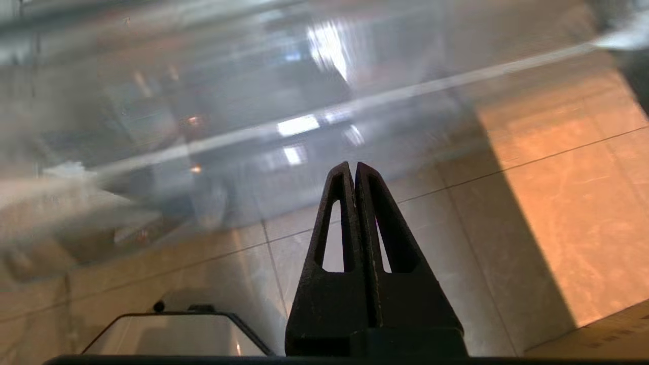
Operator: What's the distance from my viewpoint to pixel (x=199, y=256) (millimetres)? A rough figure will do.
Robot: 1006 mm.
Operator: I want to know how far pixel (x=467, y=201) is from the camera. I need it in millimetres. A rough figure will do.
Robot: 1032 mm.
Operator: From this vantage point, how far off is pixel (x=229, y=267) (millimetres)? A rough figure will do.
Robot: 998 mm.
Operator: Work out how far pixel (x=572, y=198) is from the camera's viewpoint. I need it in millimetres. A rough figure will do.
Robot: 1030 mm.
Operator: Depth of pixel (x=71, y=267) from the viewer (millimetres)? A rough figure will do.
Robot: 1003 mm.
